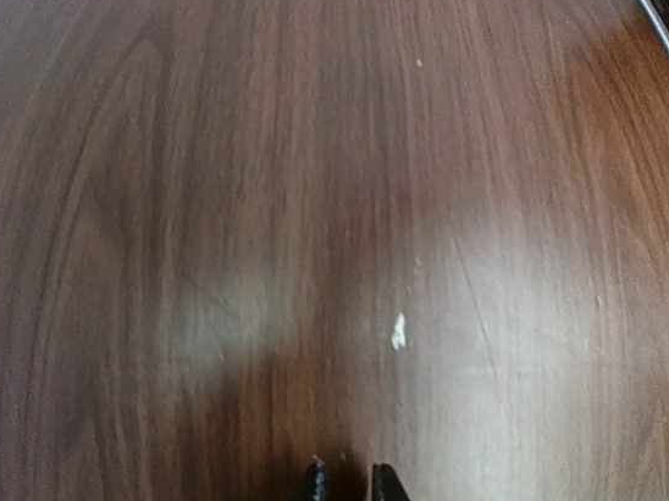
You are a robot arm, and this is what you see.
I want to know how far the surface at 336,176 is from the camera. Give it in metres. 0.124m
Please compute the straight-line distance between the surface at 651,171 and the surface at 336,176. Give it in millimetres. 135mm
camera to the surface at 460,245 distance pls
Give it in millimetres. 120mm
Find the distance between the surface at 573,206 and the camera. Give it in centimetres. 12.8cm
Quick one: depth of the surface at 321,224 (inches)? 4.7in
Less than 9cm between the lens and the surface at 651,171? Nope
